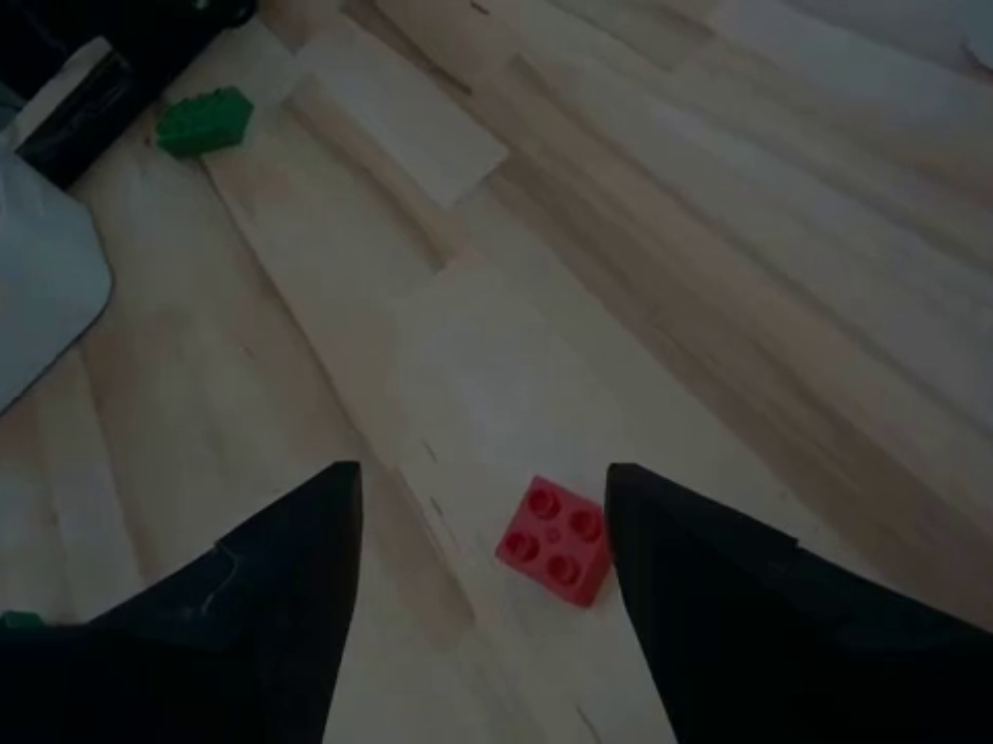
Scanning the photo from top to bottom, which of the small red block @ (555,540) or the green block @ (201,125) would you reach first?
The green block.
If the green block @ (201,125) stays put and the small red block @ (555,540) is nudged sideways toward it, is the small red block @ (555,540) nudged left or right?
Left.
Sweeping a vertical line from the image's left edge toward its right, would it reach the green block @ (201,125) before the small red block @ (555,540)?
Yes.
